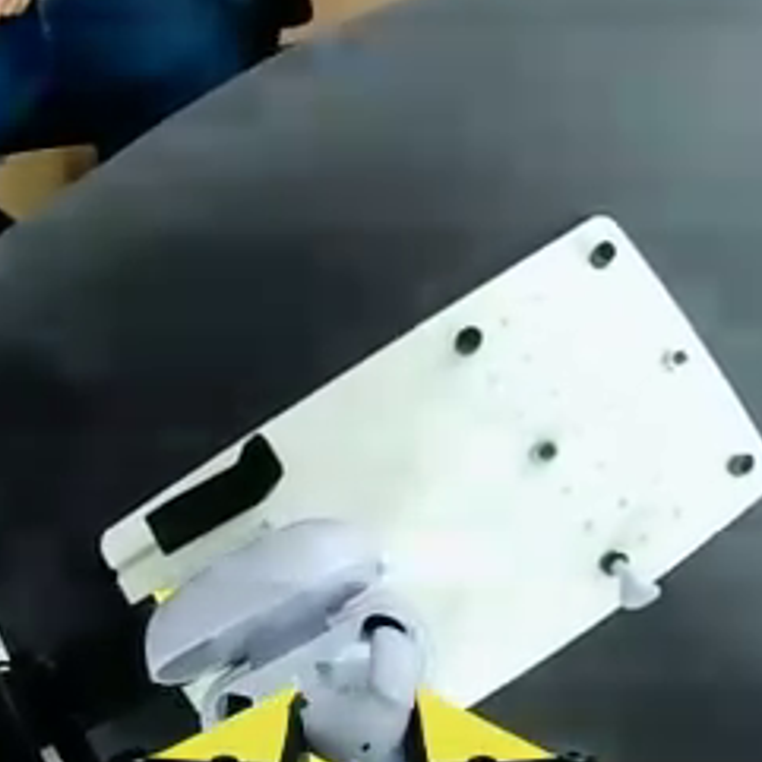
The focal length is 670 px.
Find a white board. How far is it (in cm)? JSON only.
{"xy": [425, 441], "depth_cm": 29.9}
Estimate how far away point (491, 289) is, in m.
0.304
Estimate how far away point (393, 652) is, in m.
0.109
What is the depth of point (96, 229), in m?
0.327
